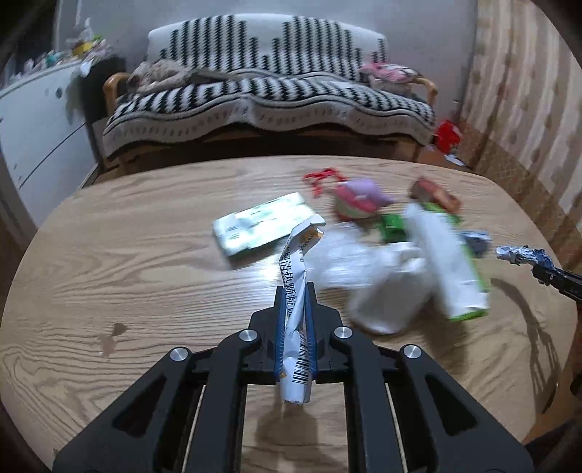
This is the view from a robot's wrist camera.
Point to a white bag.
[389, 291]
Could you work out the distance between the spot at pixel [165, 105] and the red ribbon @ [320, 178]?
Estimated: 774 mm.
From the camera, how far is the twisted white wrapper @ [297, 291]?
I'd estimate 115 mm.
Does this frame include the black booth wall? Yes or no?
no
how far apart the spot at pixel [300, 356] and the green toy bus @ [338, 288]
No green toy bus in view, so I can't say.
Give a pixel on a pink-and-purple toy, and its distance along the optical axis in mm.
[358, 198], 246 mm
